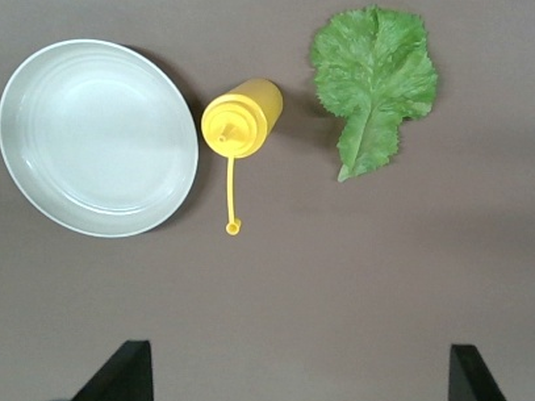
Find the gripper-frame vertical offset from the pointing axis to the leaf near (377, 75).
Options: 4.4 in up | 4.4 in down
4.4 in up
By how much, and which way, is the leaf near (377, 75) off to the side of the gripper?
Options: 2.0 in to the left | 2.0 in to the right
2.0 in to the right
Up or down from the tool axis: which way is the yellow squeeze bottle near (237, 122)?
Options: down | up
up
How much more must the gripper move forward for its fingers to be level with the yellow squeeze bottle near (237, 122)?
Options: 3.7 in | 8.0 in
8.0 in
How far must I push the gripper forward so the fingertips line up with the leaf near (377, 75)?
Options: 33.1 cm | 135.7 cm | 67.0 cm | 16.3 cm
33.1 cm
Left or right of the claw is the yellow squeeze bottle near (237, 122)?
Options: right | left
left
